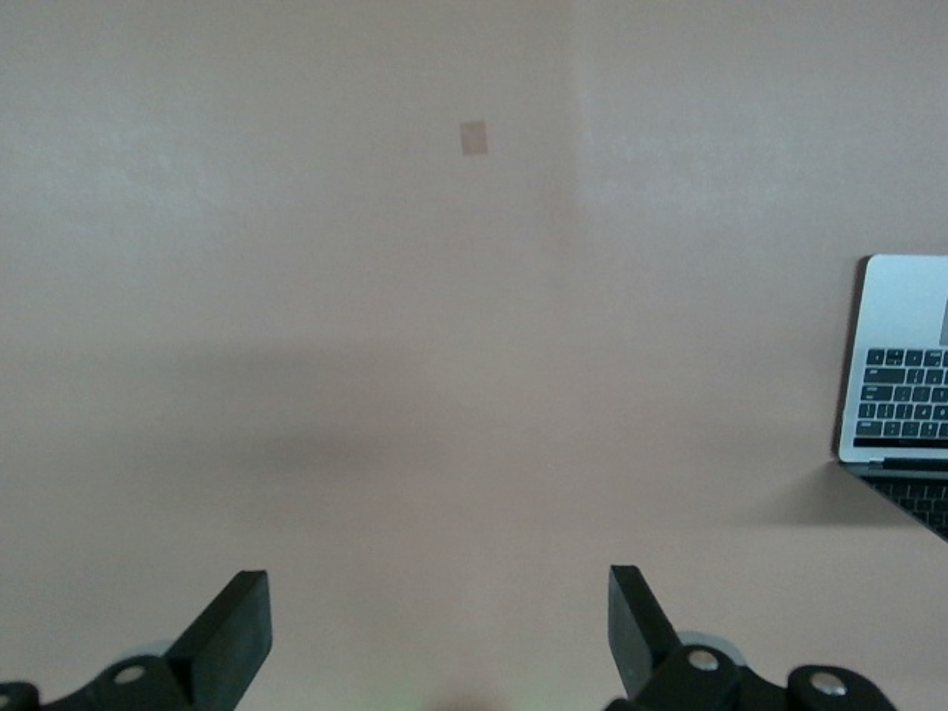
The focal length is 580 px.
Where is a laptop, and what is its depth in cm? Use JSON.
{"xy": [893, 421], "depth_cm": 57.5}
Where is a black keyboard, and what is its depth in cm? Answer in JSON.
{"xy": [923, 496], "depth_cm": 51.4}
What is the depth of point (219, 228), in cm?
54.6
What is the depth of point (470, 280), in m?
0.555
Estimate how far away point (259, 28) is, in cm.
51.2
